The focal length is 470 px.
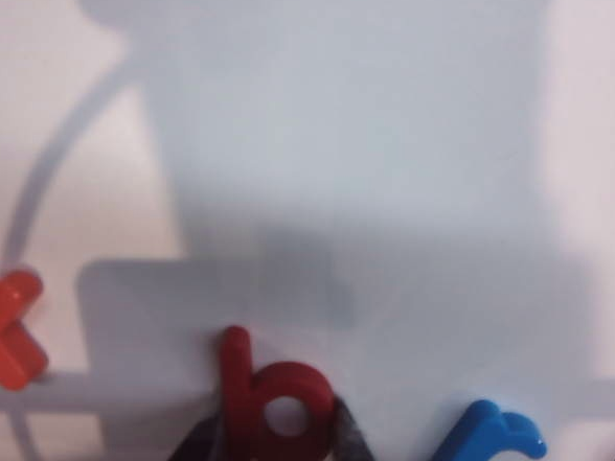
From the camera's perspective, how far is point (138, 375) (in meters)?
0.102

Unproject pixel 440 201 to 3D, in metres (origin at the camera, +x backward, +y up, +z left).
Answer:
(-0.087, 0.005, -0.025)

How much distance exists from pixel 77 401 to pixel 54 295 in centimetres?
2.6

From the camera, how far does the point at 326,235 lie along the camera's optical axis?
90mm

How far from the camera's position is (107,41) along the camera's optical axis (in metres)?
0.080

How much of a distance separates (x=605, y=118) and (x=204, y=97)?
69 millimetres

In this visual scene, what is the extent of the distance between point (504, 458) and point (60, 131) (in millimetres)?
113

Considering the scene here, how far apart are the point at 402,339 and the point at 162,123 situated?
6.2 centimetres

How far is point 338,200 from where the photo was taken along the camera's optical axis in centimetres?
8.8

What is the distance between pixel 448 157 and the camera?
84 millimetres

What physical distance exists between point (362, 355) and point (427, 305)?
1.7cm

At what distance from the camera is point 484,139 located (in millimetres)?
83

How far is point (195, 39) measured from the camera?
79 mm

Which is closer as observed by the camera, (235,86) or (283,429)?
(235,86)

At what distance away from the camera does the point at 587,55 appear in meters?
0.078

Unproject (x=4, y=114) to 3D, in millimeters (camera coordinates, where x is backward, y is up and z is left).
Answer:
(-85, 20, 53)

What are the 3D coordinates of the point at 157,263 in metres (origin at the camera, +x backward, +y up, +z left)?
(-0.093, -0.006, 0.029)

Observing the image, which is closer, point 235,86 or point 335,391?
point 235,86

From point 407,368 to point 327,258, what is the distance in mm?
30

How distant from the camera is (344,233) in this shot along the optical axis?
90 mm
